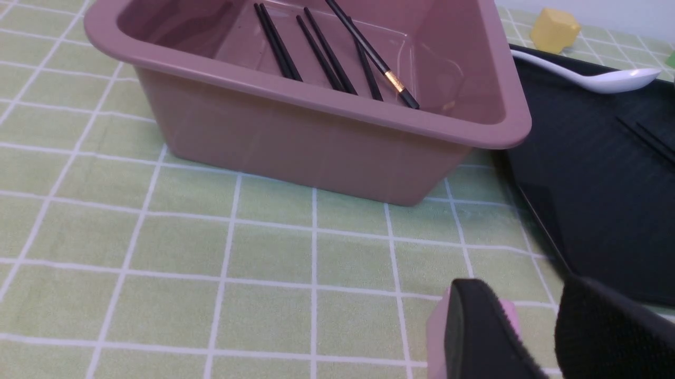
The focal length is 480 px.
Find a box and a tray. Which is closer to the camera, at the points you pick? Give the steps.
Box: at (295, 147), depth ≈ 27.4 cm
Tray: at (596, 200), depth ≈ 37.1 cm
Compare the depths: 27.4 < 37.1
Answer: box
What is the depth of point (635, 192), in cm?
39.6
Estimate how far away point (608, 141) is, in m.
0.439
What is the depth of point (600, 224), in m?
0.352
